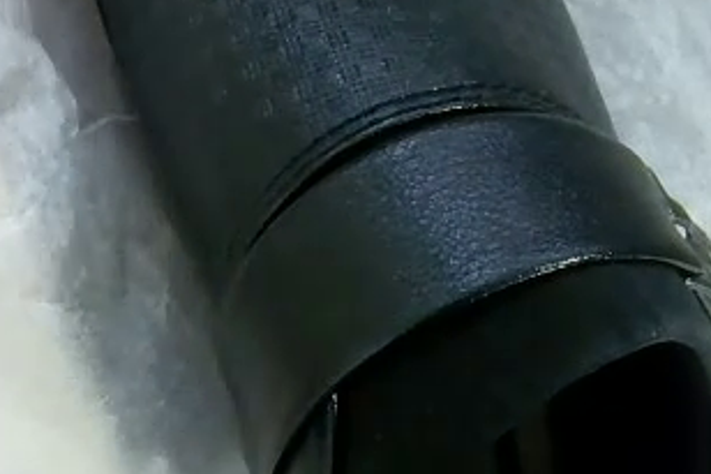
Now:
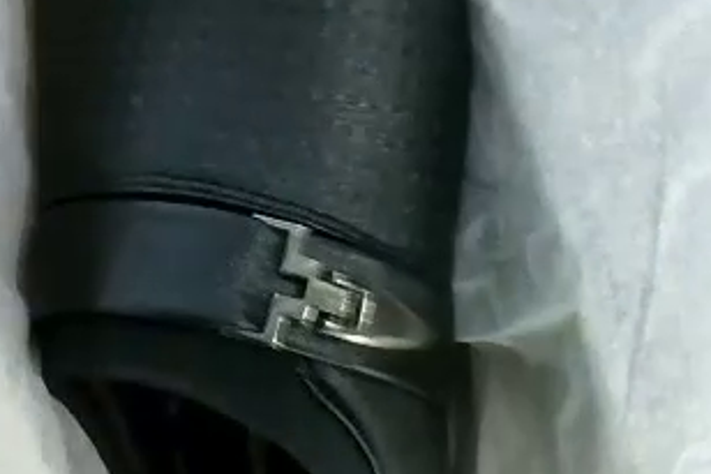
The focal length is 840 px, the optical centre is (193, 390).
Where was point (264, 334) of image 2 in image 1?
moved
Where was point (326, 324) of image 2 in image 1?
moved
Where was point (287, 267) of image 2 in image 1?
moved
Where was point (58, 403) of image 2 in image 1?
moved
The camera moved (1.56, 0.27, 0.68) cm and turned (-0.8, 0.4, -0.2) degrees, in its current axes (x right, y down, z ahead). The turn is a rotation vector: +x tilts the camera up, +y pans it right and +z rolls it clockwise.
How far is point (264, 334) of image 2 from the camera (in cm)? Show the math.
Same point in image 1: it moved, so can't triangulate
Depth ≈ 15.3 cm
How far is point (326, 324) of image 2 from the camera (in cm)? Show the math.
Same point in image 1: it moved, so can't triangulate
Depth ≈ 15.6 cm
